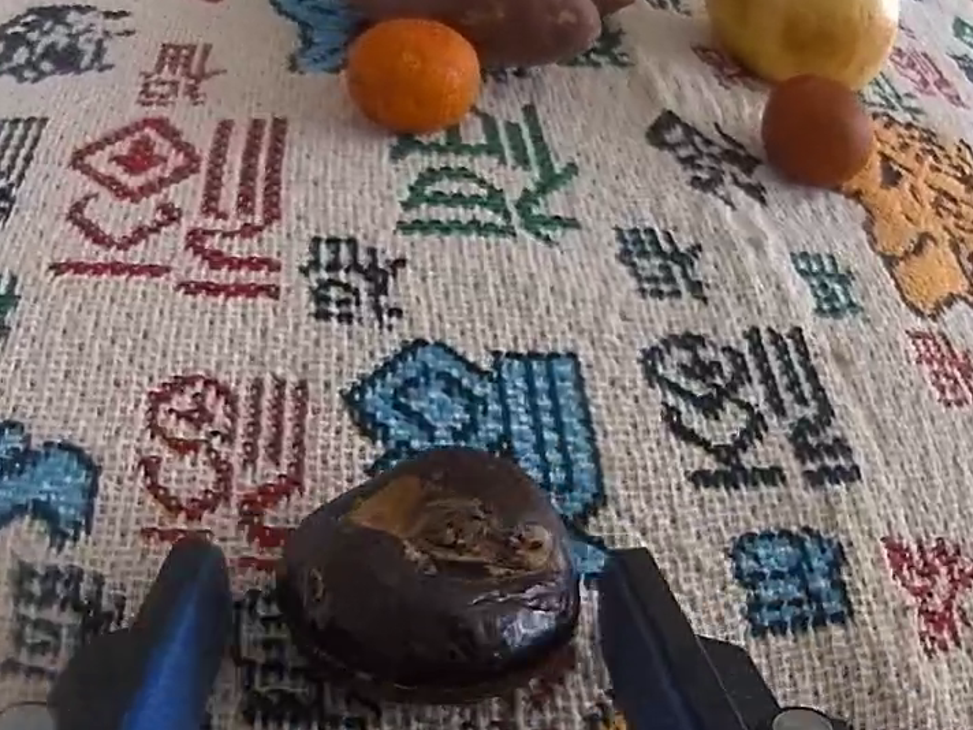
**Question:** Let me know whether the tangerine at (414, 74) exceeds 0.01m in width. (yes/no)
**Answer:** Yes

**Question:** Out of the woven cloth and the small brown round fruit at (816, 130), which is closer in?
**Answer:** The woven cloth

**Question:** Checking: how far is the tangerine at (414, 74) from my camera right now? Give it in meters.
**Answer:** 0.189m

